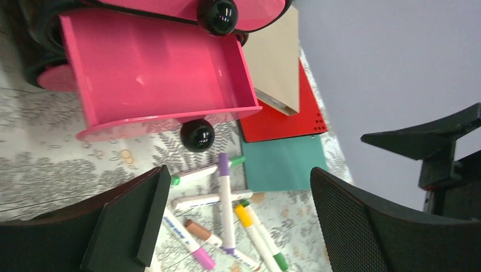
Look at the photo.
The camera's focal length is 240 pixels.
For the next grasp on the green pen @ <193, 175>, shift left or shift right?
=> left
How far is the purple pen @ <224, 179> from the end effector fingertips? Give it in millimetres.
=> 162mm
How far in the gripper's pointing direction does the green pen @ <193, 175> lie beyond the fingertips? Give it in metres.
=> 0.071m
